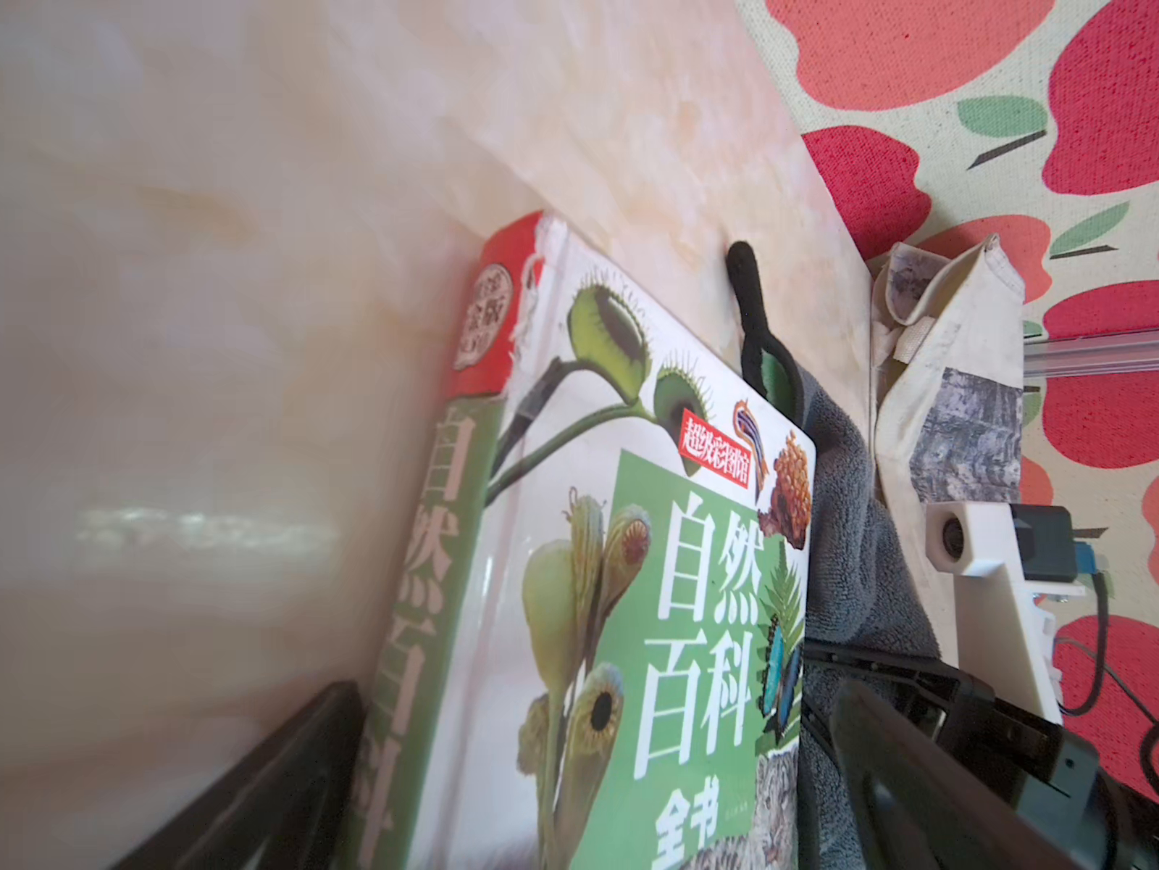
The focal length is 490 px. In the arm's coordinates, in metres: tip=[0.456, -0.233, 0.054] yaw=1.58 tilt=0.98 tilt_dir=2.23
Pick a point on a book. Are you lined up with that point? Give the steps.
Book: at (585, 686)
Going straight down, the gripper lands at: (564, 687)
Error right in the picture ≈ 0.007 m
Error up in the picture ≈ -0.003 m
Picture right, in the arm's axes = (cos(yaw), sin(yaw)) = (cos(1.58), sin(1.58)) = (-0.009, 1.000)
Picture up, in the arm's axes = (-sin(yaw), cos(yaw)) = (-1.000, -0.009)
Move = error right × picture right + error up × picture up = 0.007 × (-0.009, 1.000) + (-0.003) × (-1.000, -0.009) = (0.003, 0.007) m
Goal = tip + move = (0.456, -0.233) + (0.003, 0.007) = (0.459, -0.226) m
Distance to move = √(0.003² + 0.007²) = 0.008 m
Lined up (within 0.02 m)? 0.008 < 0.02, so yes
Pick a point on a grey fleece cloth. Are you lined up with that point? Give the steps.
Grey fleece cloth: at (860, 608)
Going straight down, the gripper lands at: (564, 687)
Error right in the picture ≈ 0.164 m
Error up in the picture ≈ -0.019 m, after correcting for the viewing angle (in raw pixels, the point is above the landing spot)
Picture right, in the arm's axes = (cos(yaw), sin(yaw)) = (cos(1.58), sin(1.58)) = (-0.009, 1.000)
Picture up, in the arm's axes = (-sin(yaw), cos(yaw)) = (-1.000, -0.009)
Move = error right × picture right + error up × picture up = 0.164 × (-0.009, 1.000) + (-0.019) × (-1.000, -0.009) = (0.018, 0.164) m
Goal = tip + move = (0.456, -0.233) + (0.018, 0.164) = (0.474, -0.069) m
Distance to move = √(0.018² + 0.164²) = 0.165 m
Lined up (within 0.02 m)? 0.165 ≥ 0.02, so no
